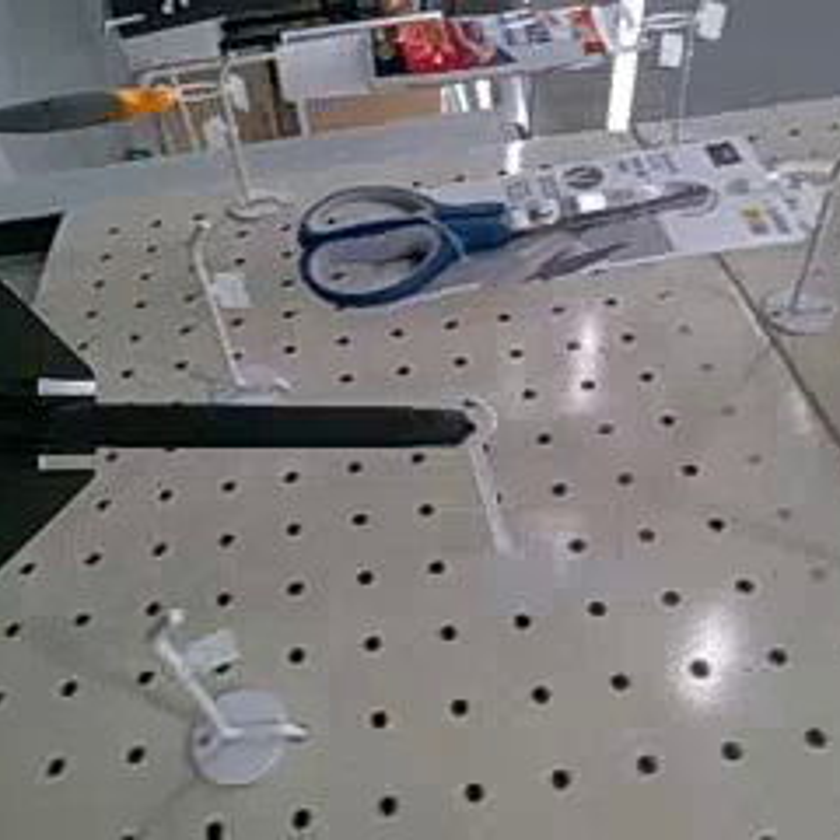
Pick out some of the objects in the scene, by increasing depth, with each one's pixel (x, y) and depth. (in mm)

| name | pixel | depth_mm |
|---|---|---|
| white pegboard hook | [239, 736] | 264 |
| blue-handled scissors | [376, 243] | 309 |
| white pegboard hook | [257, 386] | 380 |
| white pegboard hook | [253, 204] | 497 |

